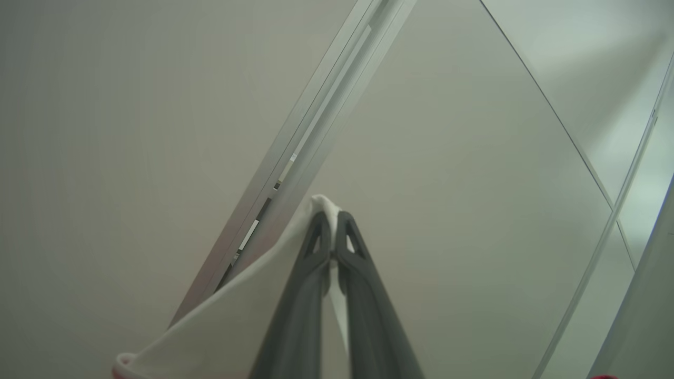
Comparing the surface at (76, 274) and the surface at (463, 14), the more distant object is the surface at (463, 14).
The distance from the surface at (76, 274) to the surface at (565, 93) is 94.8 cm.
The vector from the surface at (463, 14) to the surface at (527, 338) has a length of 83.3 cm.
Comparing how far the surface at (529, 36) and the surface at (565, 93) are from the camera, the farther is the surface at (565, 93).
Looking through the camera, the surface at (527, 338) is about 71.3 cm away.
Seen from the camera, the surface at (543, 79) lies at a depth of 55.4 cm.
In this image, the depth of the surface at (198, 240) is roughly 30.4 cm.
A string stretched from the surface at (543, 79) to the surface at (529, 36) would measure 10.1 cm.
